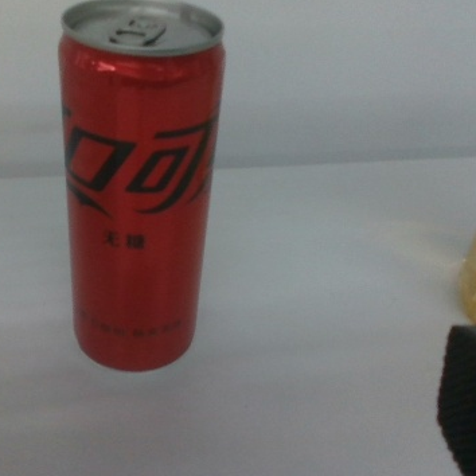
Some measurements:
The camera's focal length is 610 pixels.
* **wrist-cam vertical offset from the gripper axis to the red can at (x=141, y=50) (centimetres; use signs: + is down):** -5.5
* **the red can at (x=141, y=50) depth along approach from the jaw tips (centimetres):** 9.0
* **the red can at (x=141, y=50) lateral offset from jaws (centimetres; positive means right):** -1.4
